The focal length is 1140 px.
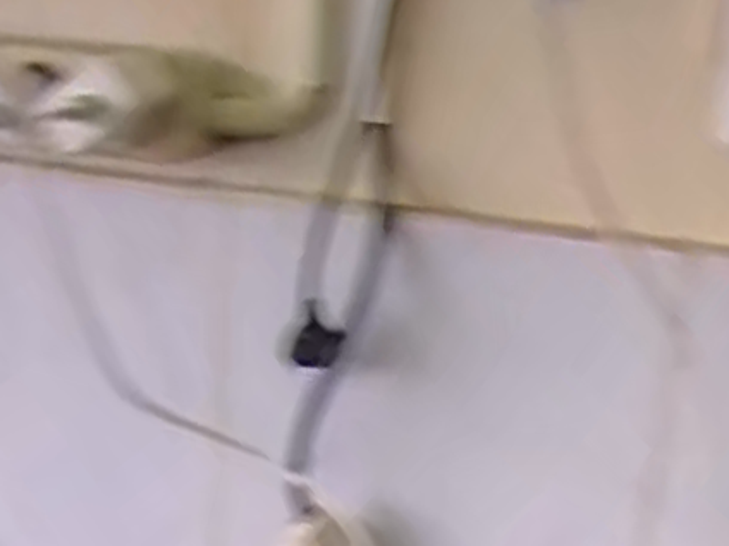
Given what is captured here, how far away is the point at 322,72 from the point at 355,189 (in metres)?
0.065

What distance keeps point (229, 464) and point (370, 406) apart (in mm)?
84

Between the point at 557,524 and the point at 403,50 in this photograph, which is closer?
the point at 403,50

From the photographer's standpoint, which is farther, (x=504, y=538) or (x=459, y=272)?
(x=504, y=538)

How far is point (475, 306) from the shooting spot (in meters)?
0.601

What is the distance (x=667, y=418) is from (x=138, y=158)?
0.320 m

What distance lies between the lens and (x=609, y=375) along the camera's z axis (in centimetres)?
62.0

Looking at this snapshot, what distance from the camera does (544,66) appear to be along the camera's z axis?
23.10 inches

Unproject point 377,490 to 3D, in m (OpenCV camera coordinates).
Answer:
(0.007, 0.123, 0.642)

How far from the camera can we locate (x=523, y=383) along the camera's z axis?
621 mm

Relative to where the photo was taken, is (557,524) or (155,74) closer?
(155,74)

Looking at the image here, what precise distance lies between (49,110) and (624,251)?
295 millimetres

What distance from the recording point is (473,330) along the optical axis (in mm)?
607

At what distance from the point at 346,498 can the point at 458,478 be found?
6.4cm

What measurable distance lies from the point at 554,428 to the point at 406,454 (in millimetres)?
84

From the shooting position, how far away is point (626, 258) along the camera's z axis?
1.957 ft

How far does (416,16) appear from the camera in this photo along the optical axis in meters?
0.570

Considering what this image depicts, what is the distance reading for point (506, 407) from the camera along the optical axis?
0.627m

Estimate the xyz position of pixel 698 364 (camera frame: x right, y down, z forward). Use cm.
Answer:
(18.3, 5.0, 61.3)

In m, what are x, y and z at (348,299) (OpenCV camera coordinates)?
(-0.008, 0.014, 0.587)

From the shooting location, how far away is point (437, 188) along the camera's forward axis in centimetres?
60.1
